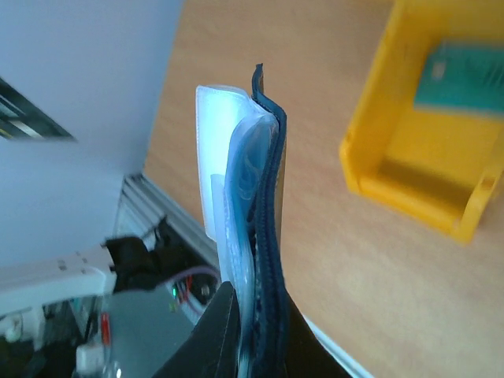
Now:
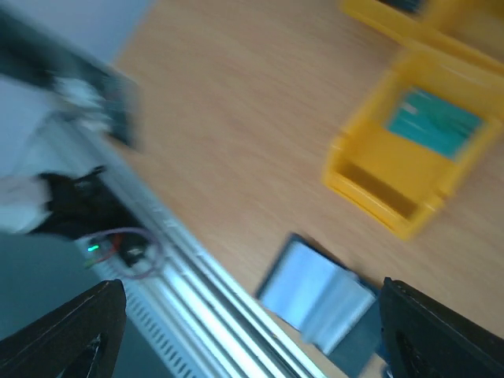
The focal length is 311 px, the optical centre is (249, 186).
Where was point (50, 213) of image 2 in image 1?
[118, 273]
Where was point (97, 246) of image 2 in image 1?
[175, 291]
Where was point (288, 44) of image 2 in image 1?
[288, 45]
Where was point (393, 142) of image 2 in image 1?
[429, 118]
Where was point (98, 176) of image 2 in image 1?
[166, 223]
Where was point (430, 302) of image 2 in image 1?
on the gripper
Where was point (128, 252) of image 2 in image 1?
[203, 291]
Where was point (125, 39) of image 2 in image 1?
[160, 94]
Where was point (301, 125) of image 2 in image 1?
[321, 128]
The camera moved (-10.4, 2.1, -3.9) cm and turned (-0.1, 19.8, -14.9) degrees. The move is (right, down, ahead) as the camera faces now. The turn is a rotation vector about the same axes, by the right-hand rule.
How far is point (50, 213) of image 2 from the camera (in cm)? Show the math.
Match in image 1: (118, 273)
Lens distortion: small
Corrected for the turn = (118, 273) rotated by (0.1, -19.8, 14.9) degrees = (-62, 233)
Parallax in x = -62 - 50 = -112 px
Pixels from centre = -62 - 249 = -311 px
Depth = (focal length * move right - pixels from centre * move ahead) / parallax = (311 * (-10.4) - (-311) * (-3.9)) / (-112) = (-3234.4 - 1212.9) / (-112) = -4447.3 / (-112) = 39.7 cm
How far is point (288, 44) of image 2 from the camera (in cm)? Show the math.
Match in image 1: (288, 45)
Lens distortion: small
Corrected for the turn = (288, 45) rotated by (0.1, -19.8, 14.9) degrees = (216, 46)
Parallax in x = 216 - 288 = -72 px
Pixels from centre = 216 - 249 = -33 px
Depth = (focal length * move right - pixels from centre * move ahead) / parallax = (311 * (-10.4) - (-33) * (-3.9)) / (-72) = (-3234.4 - 128.7) / (-72) = -3363.1 / (-72) = 46.7 cm
